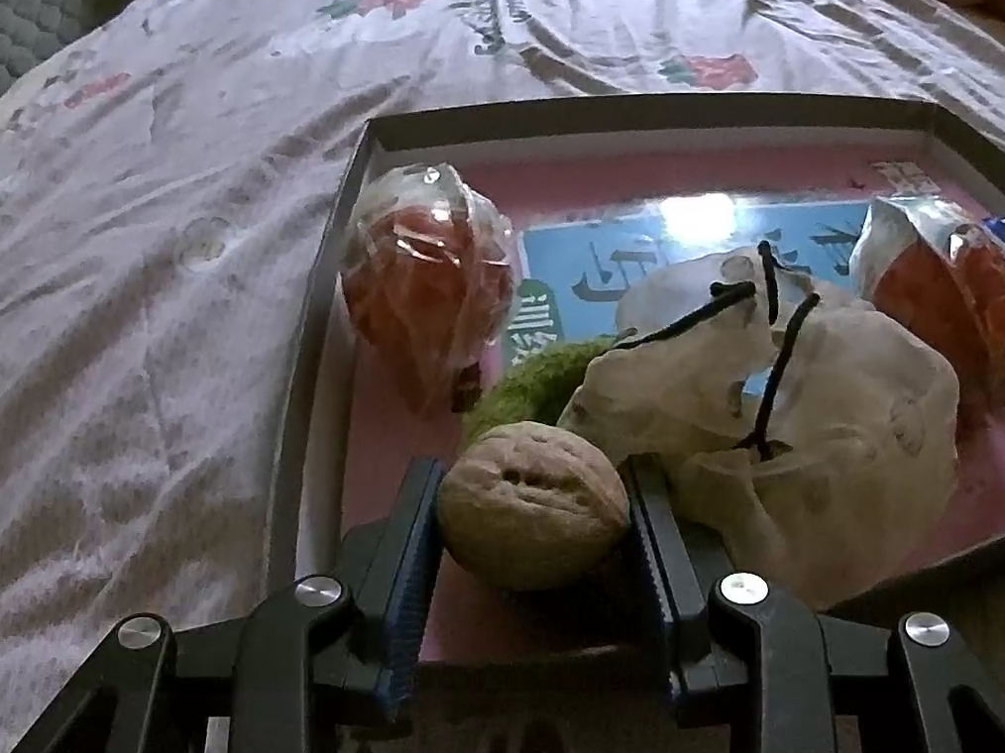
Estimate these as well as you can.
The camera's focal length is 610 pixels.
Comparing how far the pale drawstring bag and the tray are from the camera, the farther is the tray.
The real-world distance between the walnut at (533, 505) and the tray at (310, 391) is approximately 82 mm.
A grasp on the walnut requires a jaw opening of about 31 mm.
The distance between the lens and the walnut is 97 mm.
